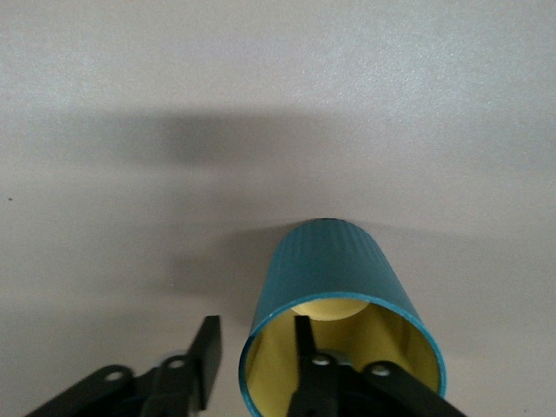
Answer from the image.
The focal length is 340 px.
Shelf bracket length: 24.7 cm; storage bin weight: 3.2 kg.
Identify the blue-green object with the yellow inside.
It is a cup with a ribbed outside, lying on its side.
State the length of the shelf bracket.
The shelf bracket is 24.7 cm long.
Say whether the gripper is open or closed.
It is open.
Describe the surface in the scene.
It is a plain, smooth, light grey surface with soft shadows on it.
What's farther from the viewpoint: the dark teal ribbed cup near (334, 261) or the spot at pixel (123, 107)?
spot at pixel (123, 107)
